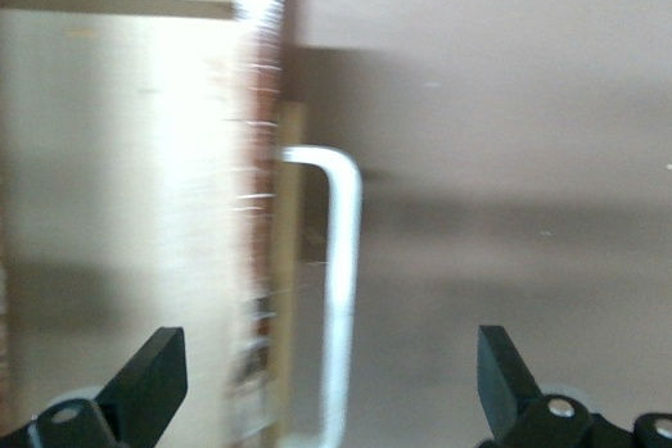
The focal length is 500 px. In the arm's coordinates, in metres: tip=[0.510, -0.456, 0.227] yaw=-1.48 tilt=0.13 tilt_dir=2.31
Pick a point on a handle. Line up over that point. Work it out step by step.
Handle: at (341, 170)
Spot straight below the gripper: (380, 188)
Gap right in the picture ~ -0.009 m
Gap up in the picture ~ 0.041 m
Picture right, in the arm's axes = (cos(yaw), sin(yaw)) = (cos(-1.48), sin(-1.48)) = (0.091, -0.996)
Picture up, in the arm's axes = (-sin(yaw), cos(yaw)) = (0.996, 0.091)
Move = gap right * picture right + gap up * picture up = -0.009 * (0.091, -0.996) + 0.041 * (0.996, 0.091) = (0.040, 0.013) m
Target = tip + move = (0.510, -0.456) + (0.040, 0.013) = (0.550, -0.443) m
Distance to move = sqrt(0.040**2 + 0.013**2) = 0.042 m
Already lined up (within 0.02 m)? 0.042 >= 0.02, so no
